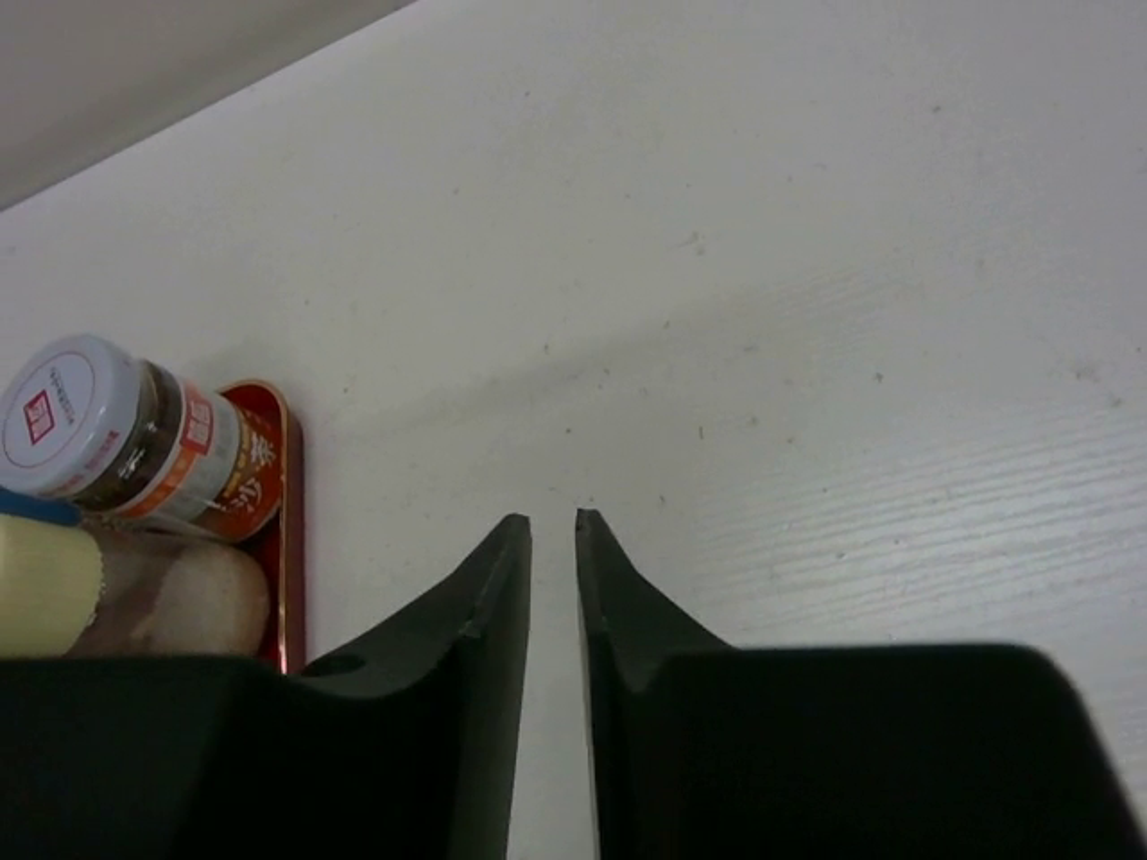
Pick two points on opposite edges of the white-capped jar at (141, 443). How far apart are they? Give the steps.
True size ~ 5.8 cm
Edge pixels: (120, 519), (163, 369)
Size in pixels = sqrt((163 - 120)**2 + (519 - 369)**2) = 156 px
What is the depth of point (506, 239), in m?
0.329
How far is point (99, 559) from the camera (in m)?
0.240
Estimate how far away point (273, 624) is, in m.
0.296
